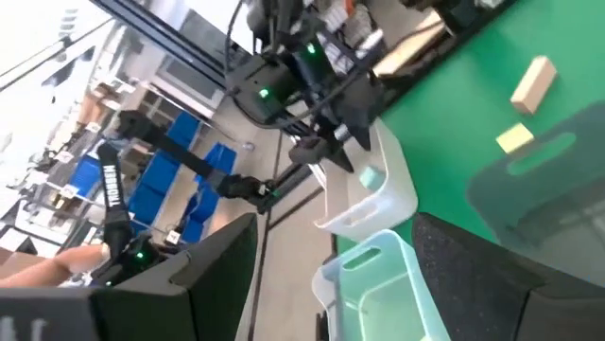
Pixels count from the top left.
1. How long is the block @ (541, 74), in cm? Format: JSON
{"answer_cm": 6.3}
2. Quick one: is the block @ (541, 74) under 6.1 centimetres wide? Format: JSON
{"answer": true}
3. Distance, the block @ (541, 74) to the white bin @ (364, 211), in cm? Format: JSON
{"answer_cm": 25.7}
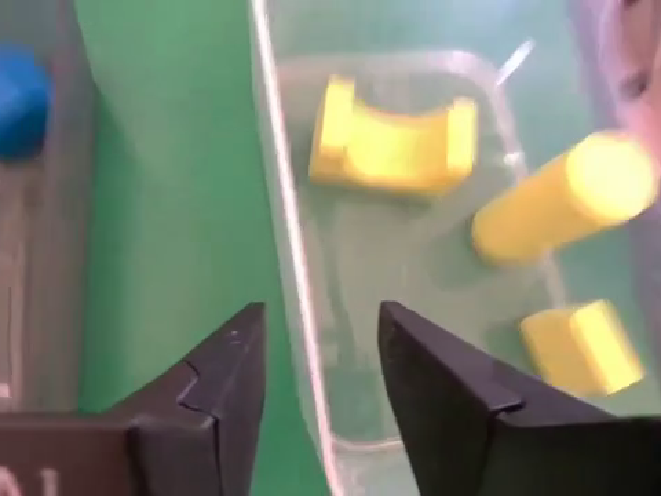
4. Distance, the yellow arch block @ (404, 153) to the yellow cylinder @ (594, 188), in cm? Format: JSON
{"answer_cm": 7.1}
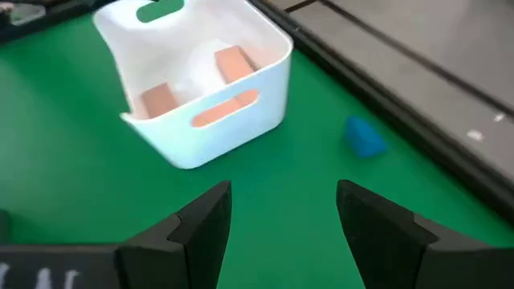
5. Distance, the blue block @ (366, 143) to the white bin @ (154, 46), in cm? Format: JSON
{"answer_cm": 27.0}
